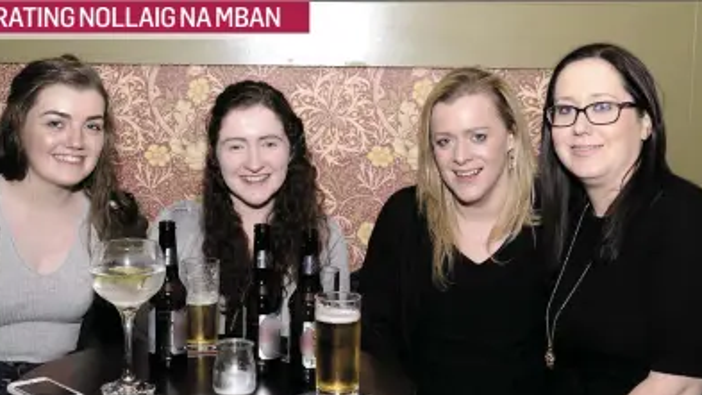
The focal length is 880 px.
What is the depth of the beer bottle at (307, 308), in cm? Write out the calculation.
Endpoints: (310, 229), (298, 385)
True size ~ 29.6 cm
Apparent size = sqrt((310 - 298)**2 + (385 - 229)**2) = 156 px
Distance = focal length * true size / apparent size = 880 * 29.6 / 156 = 167.0 cm
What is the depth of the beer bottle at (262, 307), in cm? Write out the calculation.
Endpoints: (265, 223), (263, 373)
True size ~ 28.7 cm
Apparent size = sqrt((265 - 263)**2 + (373 - 223)**2) = 150 px
Distance = focal length * true size / apparent size = 880 * 28.7 / 150 = 168.4 cm
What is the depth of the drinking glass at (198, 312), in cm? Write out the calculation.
Endpoints: (200, 257), (200, 354)
True size ~ 19.2 cm
Apparent size = 354 - 257 = 97 px
Distance = focal length * true size / apparent size = 880 * 19.2 / 97 = 174.2 cm
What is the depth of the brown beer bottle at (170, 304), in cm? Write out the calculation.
Endpoints: (168, 219), (168, 369)
True size ~ 29.1 cm
Apparent size = 369 - 219 = 150 px
Distance = focal length * true size / apparent size = 880 * 29.1 / 150 = 170.7 cm
